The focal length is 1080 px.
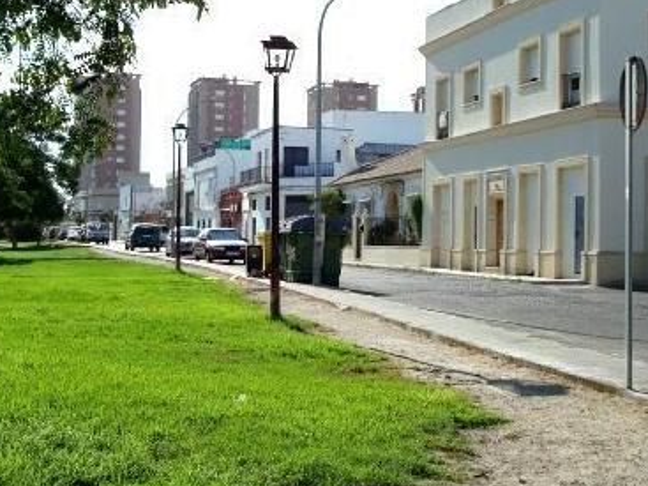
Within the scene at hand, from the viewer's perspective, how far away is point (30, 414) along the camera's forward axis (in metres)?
7.39

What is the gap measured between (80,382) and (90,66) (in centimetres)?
301

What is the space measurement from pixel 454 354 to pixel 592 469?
632 cm

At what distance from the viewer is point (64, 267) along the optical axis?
36365 mm

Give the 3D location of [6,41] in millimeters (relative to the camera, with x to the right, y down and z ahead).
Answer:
(-1634, -1034, 5488)

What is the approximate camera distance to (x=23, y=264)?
40.5 m

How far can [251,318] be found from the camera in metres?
16.4

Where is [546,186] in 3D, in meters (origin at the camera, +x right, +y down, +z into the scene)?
(7.02, -1.79, 34.18)

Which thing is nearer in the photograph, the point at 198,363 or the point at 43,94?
the point at 43,94

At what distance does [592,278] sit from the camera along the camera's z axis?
3038cm

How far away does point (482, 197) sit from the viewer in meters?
39.1

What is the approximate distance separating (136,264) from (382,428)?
34.9 m

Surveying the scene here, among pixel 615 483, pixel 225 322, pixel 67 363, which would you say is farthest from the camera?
pixel 225 322

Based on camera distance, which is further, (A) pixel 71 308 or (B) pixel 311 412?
(A) pixel 71 308

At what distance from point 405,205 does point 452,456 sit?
4209 cm

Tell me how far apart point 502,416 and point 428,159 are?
35830 millimetres

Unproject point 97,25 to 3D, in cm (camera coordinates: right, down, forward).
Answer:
(-126, -121, 596)

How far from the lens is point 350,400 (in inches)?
340

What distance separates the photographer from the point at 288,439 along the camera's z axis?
6.87 meters

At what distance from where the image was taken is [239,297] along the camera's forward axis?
73.8ft

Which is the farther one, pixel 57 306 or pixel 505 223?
pixel 505 223

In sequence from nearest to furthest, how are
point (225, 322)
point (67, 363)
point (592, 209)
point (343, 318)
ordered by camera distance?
point (67, 363) → point (225, 322) → point (343, 318) → point (592, 209)

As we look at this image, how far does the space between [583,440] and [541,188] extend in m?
27.4
